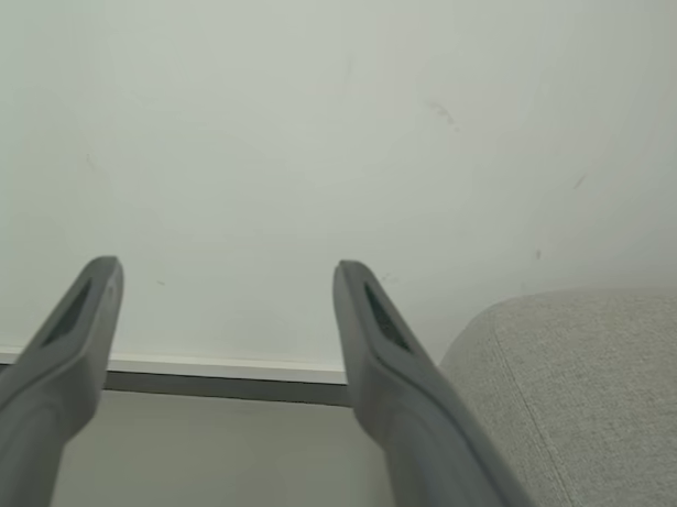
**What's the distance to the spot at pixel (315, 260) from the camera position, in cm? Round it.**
70 centimetres

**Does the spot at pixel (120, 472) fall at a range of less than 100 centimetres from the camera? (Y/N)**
Y

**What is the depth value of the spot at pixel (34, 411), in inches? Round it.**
3 inches

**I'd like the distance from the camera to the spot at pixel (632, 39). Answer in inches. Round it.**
23 inches

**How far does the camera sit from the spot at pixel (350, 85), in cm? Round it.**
60 centimetres

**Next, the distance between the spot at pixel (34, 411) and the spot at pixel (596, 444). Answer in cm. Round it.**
33 centimetres

